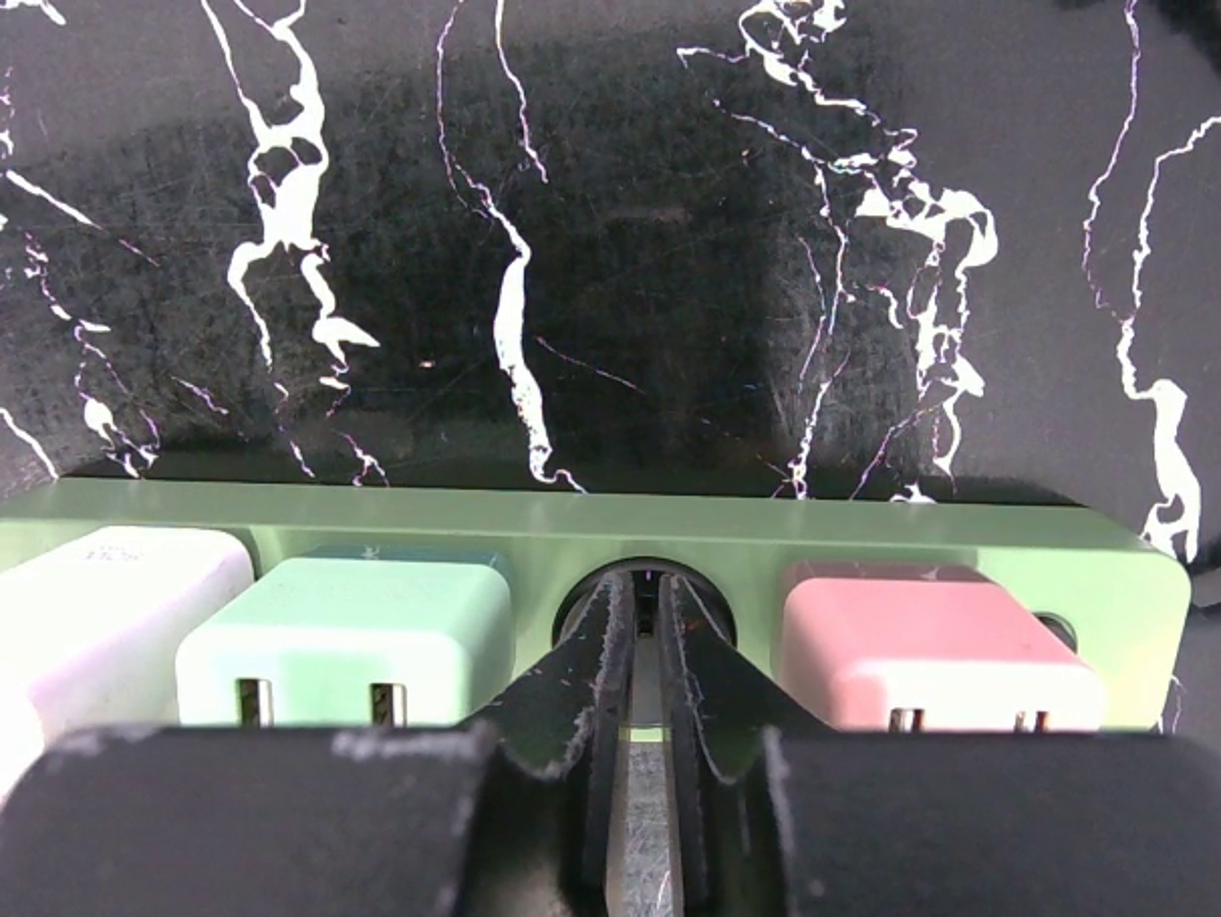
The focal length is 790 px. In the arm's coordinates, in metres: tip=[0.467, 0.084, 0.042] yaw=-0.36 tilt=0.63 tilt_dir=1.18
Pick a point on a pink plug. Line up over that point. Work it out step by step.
Pink plug: at (937, 645)
Spot straight below the gripper: (643, 594)
Offset right in the picture: about 0.042 m
Offset up in the picture: about 0.004 m
Picture right, in the arm's axes = (cos(yaw), sin(yaw)) = (cos(-0.36), sin(-0.36)) = (0.936, -0.352)
Picture up, in the arm's axes = (-sin(yaw), cos(yaw)) = (0.352, 0.936)
Move = offset right * picture right + offset up * picture up = 0.042 * (0.936, -0.352) + 0.004 * (0.352, 0.936) = (0.041, -0.011) m
New position = tip + move = (0.467, 0.084) + (0.041, -0.011) = (0.508, 0.073) m
Length of the move = sqrt(0.041^2 + (-0.011)^2) = 0.042 m
Lined up to begin with (within 0.02 m)? 0.042 >= 0.02, so no
